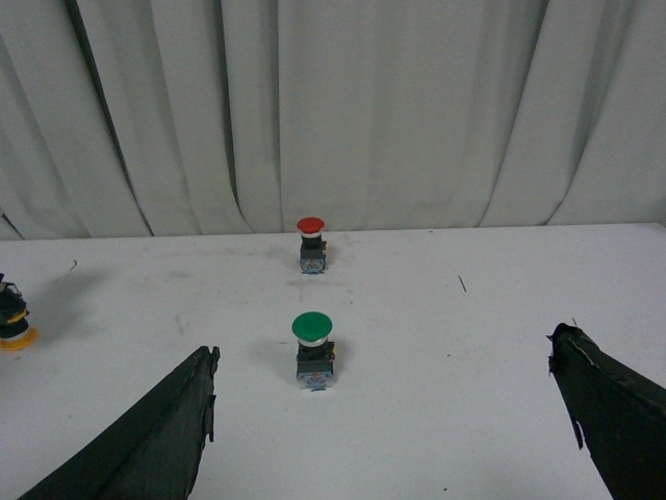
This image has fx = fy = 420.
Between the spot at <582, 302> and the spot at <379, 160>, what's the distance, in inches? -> 13.2 in
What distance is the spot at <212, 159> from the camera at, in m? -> 0.608 m
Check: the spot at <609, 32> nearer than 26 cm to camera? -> nope
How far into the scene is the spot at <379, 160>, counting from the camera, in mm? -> 623 mm
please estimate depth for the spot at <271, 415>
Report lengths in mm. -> 395 mm
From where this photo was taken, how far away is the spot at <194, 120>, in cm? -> 57.0 cm
